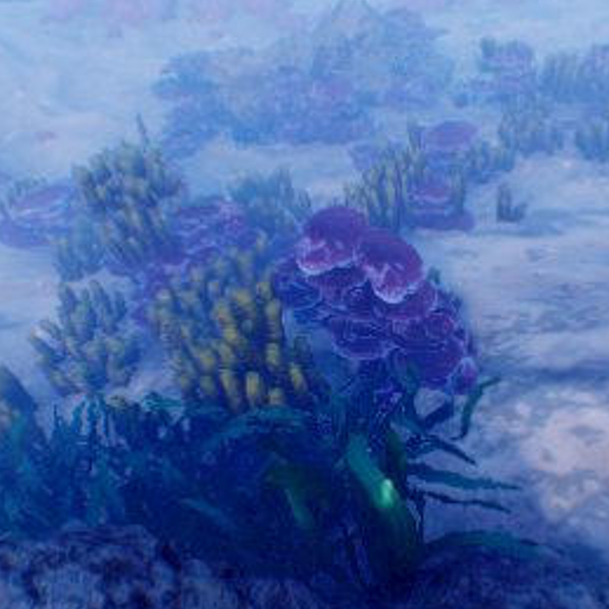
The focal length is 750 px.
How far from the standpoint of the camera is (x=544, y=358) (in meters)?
6.51

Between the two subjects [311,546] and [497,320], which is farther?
[497,320]

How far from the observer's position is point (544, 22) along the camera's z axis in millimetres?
19880

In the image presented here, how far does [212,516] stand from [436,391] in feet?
8.34

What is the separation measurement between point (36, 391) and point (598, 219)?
7.67m

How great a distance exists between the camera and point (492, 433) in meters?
5.80

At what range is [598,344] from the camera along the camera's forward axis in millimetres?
6533

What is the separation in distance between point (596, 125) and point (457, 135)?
8.26ft

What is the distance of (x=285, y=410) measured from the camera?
18.7 ft

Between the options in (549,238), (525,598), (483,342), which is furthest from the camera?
(549,238)

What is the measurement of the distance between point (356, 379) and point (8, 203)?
9.09m

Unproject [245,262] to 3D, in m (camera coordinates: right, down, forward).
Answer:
(-0.64, -0.46, 8.84)

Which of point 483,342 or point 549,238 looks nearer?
point 483,342

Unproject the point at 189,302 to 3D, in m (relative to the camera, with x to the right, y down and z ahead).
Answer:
(-1.26, 0.00, 8.69)

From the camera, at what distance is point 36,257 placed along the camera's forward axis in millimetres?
12633

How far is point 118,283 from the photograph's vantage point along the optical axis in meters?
11.2

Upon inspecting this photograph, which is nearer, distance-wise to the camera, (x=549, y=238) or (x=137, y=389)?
(x=137, y=389)

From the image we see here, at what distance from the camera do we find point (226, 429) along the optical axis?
5.97 meters

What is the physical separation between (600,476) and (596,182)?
26.2 ft

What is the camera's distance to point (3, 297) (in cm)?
1169

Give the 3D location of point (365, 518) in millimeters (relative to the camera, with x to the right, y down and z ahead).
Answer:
(394, 1341, 4577)

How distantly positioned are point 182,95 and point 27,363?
24.2ft

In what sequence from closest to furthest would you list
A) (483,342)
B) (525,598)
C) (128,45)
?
(525,598)
(483,342)
(128,45)
